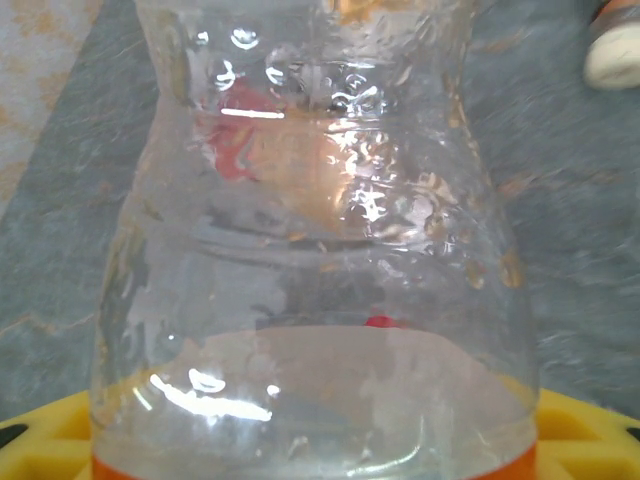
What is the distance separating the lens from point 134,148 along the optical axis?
1.297 ft

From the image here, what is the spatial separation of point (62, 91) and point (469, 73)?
19.50 inches

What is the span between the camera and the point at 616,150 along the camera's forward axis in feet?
0.68

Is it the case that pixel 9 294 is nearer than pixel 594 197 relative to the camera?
No

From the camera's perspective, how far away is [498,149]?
0.772ft

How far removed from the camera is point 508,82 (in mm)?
243

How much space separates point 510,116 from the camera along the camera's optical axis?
0.24 m

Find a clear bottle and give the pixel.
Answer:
[321,251]

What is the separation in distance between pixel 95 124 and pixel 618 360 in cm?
50.9

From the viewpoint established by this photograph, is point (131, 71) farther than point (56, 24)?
No

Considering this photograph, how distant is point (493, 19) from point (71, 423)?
0.30 meters

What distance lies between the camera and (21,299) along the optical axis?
1.362 feet

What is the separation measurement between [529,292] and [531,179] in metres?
0.07

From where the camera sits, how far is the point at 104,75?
457 mm

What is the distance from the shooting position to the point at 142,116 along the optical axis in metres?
0.40

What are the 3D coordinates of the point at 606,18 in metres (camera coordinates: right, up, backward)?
(0.145, 0.112, -0.200)

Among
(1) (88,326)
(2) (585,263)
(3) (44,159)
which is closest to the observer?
(2) (585,263)

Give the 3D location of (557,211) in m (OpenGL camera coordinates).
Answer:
(0.128, 0.014, -0.213)
